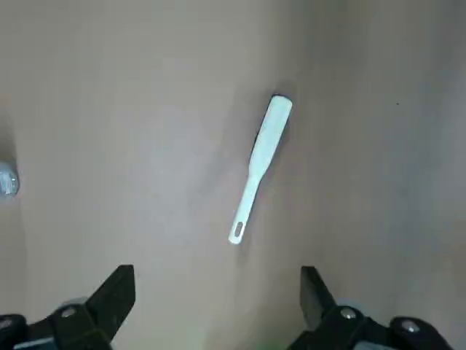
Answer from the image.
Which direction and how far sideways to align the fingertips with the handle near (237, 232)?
0.007 meters to the right
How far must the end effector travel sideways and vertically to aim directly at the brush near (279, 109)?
0.081 meters to the right; 0.129 meters up
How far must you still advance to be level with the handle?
0.350 meters
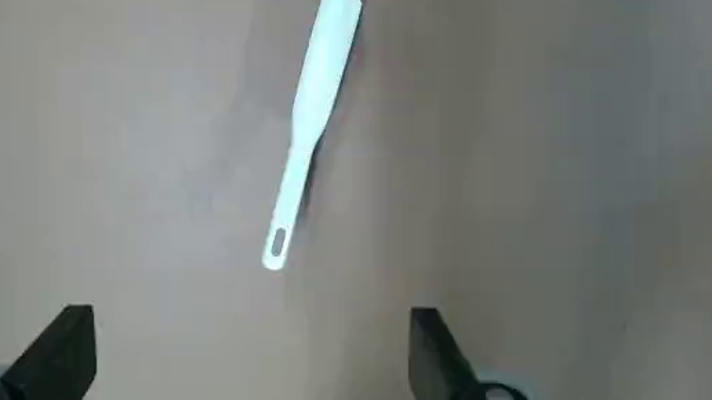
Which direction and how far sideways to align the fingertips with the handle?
0.014 meters to the right
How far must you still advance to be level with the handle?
0.376 meters
